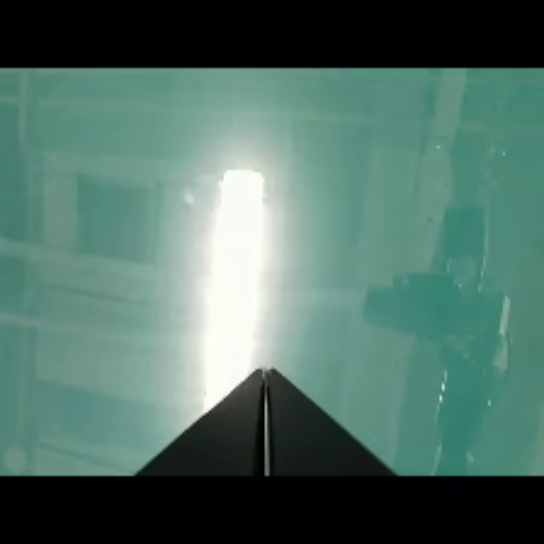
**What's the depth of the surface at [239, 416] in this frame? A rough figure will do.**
Estimated at 5 inches.

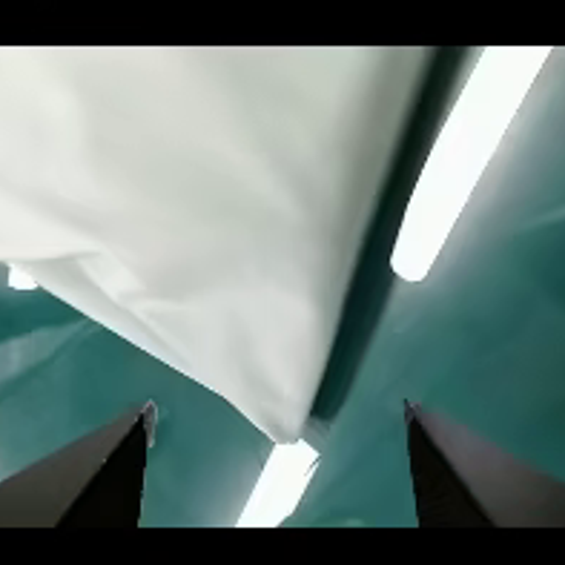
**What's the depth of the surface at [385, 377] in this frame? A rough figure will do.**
Estimated at 9 inches.

